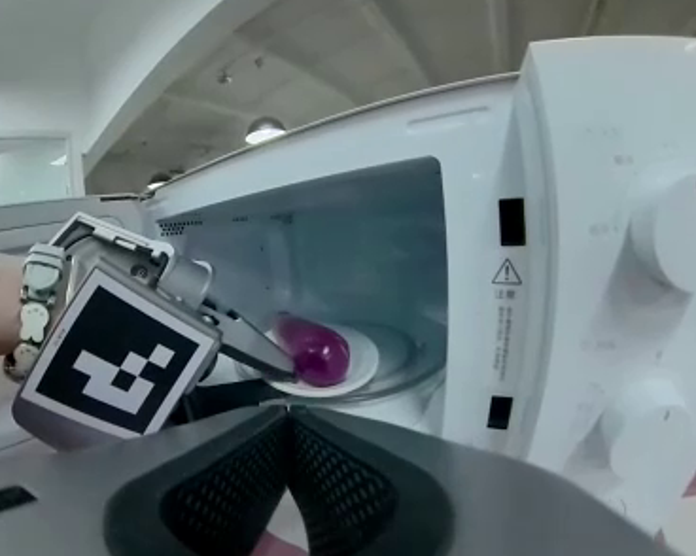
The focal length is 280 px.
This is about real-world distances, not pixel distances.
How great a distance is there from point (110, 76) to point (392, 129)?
3.000 metres

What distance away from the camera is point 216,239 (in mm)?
353

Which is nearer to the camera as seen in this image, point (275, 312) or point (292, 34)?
point (275, 312)

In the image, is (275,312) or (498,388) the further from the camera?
(275,312)

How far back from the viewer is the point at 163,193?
246mm

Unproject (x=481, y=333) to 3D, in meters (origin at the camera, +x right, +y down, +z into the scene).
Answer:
(0.071, 0.029, 0.147)

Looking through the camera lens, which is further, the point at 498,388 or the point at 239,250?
the point at 239,250

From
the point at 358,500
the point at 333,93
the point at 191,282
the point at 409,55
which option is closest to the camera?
the point at 358,500

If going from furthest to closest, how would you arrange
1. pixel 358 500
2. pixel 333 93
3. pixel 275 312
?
pixel 333 93 → pixel 275 312 → pixel 358 500

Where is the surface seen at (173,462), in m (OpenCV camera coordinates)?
(-0.043, 0.049, 0.058)

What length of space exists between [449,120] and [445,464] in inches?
5.70

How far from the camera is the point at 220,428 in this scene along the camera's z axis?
0.081 metres

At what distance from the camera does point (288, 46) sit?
2769 millimetres

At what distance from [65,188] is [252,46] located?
258.2 cm

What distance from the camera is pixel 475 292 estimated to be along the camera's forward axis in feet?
0.476

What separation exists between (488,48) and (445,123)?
450.3 cm

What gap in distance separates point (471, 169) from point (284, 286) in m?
0.397

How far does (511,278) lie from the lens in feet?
0.446

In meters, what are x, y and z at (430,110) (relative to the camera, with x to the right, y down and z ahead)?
(0.045, -0.085, 0.135)

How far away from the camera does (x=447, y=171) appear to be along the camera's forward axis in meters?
0.139

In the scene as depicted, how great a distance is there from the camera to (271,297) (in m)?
0.465

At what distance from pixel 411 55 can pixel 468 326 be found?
14.357 feet

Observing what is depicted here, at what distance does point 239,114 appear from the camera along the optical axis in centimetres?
373.5
